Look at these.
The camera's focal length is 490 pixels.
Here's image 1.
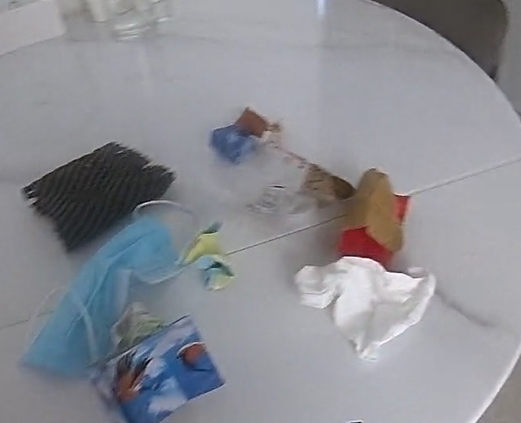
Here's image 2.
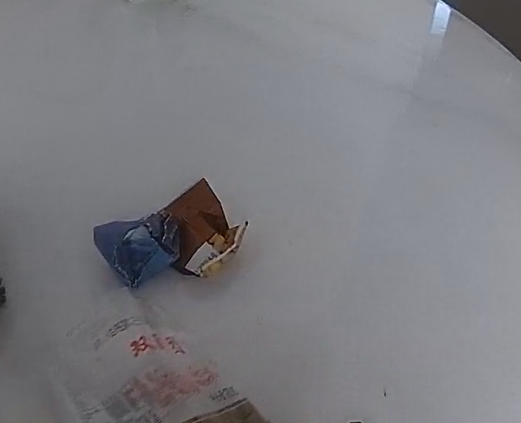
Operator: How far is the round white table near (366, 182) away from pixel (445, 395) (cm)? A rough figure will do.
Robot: 17
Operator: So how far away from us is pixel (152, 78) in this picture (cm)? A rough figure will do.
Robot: 43
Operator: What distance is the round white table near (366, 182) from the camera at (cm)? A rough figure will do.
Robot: 36
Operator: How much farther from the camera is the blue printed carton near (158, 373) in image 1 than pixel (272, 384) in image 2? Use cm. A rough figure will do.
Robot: 4
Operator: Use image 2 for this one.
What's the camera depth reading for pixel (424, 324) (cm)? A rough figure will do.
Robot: 28
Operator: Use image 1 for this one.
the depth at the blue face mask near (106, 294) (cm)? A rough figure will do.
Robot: 34
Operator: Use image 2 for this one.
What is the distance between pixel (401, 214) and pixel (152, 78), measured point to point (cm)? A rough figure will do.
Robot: 25
